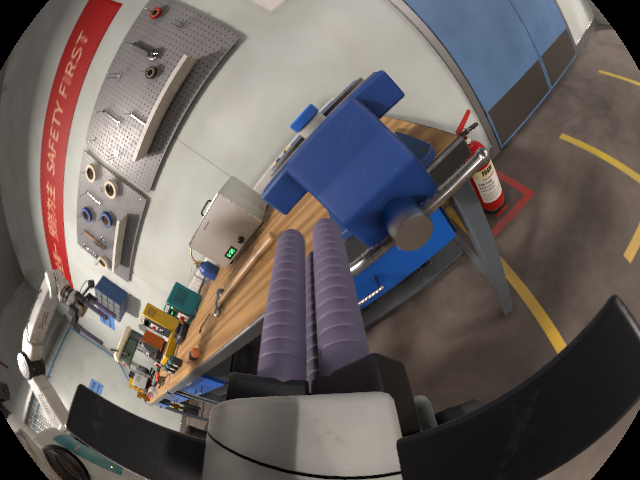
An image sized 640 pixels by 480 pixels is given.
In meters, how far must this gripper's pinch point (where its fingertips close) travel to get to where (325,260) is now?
0.048

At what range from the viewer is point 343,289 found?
0.260 feet

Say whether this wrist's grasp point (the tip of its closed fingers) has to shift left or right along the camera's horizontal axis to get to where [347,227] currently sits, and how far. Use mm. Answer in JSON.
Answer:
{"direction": "right", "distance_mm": 26}

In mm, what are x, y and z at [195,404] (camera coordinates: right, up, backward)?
(-2009, -2654, -2402)

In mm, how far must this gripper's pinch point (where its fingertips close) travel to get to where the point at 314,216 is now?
265

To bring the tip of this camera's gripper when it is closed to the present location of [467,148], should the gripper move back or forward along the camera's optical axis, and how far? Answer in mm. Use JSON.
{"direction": "forward", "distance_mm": 67}

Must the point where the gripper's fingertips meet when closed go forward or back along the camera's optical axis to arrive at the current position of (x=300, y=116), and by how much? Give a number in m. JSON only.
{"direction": "forward", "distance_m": 0.021}

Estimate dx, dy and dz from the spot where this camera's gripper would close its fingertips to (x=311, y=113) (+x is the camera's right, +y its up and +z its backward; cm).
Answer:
(-0.2, 10.6, -2.2)

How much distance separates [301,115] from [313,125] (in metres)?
0.014

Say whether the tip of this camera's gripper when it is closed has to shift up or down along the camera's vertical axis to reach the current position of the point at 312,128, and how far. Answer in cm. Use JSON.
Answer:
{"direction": "up", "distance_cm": 9.4}

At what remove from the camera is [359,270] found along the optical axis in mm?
154

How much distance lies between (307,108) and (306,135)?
0.97 inches

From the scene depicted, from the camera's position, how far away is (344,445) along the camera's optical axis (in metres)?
0.025

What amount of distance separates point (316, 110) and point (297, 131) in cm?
2.5

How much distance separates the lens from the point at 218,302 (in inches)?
22.49

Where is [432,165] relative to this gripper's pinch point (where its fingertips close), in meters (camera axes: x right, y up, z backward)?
(0.138, 0.087, -0.083)

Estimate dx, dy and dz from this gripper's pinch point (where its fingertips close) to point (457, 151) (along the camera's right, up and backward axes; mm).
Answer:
(170, 105, -70)

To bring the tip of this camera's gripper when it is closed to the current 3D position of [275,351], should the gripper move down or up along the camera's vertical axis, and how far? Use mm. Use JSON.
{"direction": "down", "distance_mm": 38}

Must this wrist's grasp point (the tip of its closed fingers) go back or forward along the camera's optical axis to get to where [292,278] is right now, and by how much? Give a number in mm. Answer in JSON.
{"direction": "back", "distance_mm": 46}

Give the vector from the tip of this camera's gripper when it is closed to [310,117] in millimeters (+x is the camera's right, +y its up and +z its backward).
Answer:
(-3, 102, -23)
